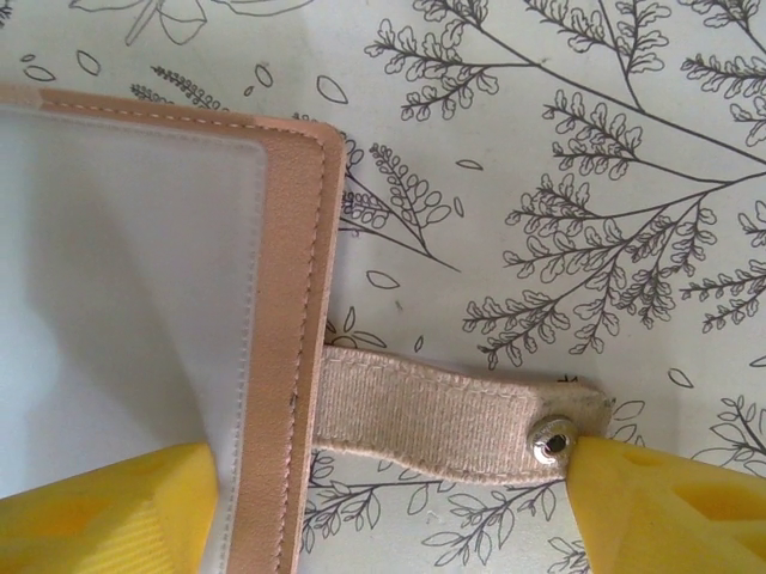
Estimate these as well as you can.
Q1. Which side of the wallet do I nudge, left or right, so it ends up farther from the middle of the image?
A1. right

Q2. If the gripper needs to retreat from the wallet, does it go right or left from the camera's viewpoint?
A2. right

